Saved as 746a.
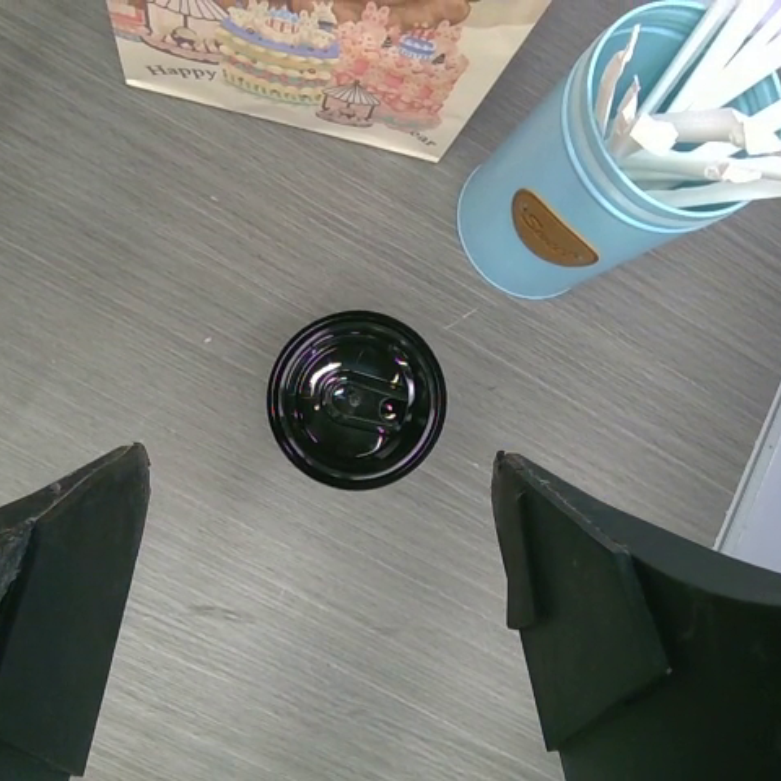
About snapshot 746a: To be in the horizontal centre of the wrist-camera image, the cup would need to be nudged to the left.
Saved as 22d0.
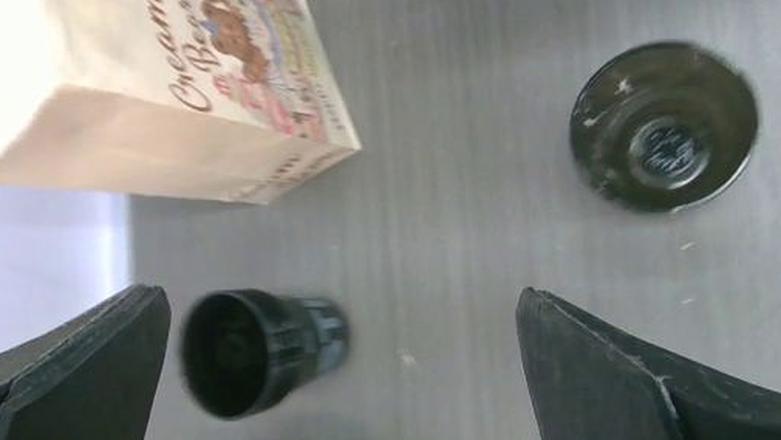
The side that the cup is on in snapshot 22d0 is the left.
